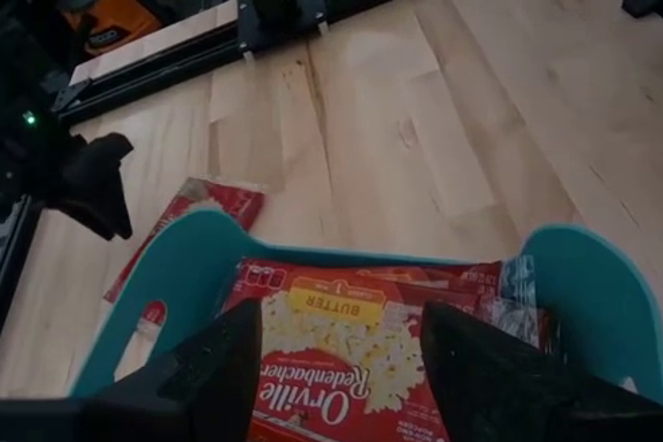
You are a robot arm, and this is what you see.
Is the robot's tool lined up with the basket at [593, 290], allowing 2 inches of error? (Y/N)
N
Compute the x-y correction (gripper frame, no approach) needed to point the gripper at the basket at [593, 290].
It's 4.9 inches to the right and 1.3 inches down.
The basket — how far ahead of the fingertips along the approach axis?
That'd be 3.5 inches.
